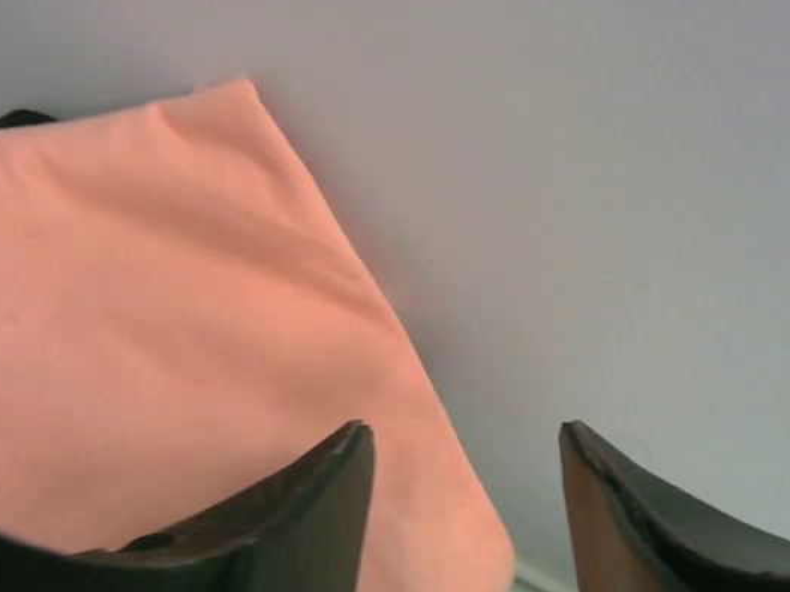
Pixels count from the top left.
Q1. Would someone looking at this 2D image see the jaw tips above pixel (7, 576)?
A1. yes

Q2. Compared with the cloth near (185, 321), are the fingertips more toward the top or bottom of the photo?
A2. bottom

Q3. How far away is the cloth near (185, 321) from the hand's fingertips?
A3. 85mm

